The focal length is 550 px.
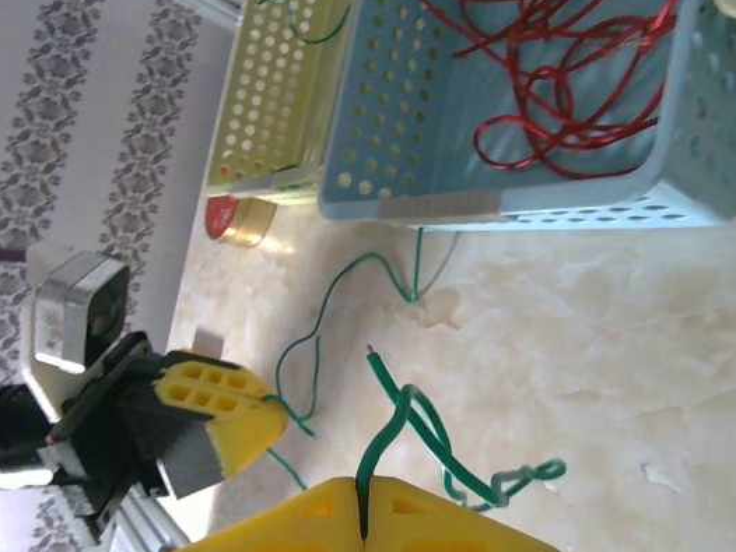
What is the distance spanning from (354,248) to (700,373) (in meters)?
0.271

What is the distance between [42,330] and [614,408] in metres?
0.258

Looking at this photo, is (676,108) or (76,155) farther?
(76,155)

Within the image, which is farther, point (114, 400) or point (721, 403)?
point (114, 400)

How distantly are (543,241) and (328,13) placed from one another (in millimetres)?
384

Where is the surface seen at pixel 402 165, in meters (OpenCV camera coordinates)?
(0.022, -0.073, 0.370)

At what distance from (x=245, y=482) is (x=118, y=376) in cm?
27.7

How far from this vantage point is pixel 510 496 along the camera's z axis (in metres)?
0.278

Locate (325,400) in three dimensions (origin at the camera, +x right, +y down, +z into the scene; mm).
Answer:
(-34, 99, 431)

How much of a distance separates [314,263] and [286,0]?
0.264 metres

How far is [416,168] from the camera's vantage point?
1.235ft

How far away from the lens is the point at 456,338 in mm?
338

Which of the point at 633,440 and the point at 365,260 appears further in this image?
the point at 365,260

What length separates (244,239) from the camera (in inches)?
22.97

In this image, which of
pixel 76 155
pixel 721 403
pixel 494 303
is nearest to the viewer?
pixel 721 403

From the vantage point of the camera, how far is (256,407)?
10.57 inches

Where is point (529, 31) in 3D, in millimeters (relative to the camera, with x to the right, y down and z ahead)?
(96, -145, 333)

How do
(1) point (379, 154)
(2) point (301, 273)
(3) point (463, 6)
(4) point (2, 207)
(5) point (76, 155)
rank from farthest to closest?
(5) point (76, 155), (4) point (2, 207), (2) point (301, 273), (3) point (463, 6), (1) point (379, 154)

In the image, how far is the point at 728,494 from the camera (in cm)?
20.9

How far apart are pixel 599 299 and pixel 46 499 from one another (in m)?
0.774

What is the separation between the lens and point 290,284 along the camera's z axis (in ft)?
1.698

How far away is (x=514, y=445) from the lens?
0.289m

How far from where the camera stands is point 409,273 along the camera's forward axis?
38.8 cm
